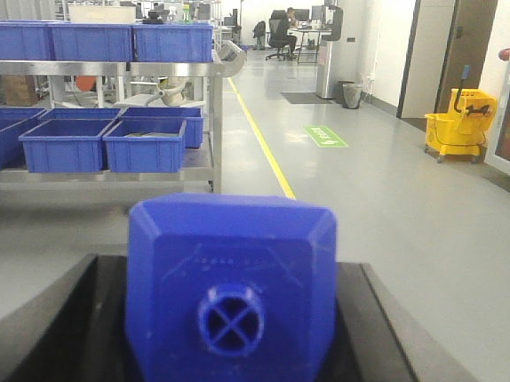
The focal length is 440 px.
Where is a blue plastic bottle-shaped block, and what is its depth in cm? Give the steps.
Pixel: (232, 279)
Edges: (128, 295), (335, 303)
Size in the image = √((335 - 128)² + (303 - 295)²) = 207 px
Actual size ≈ 4.3 cm
Depth = focal length × actual size / size in the image = 440 × 4.3 / 207 = 9.1 cm
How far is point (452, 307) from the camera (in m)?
1.774
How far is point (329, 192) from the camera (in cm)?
286.0
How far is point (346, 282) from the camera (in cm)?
10.1
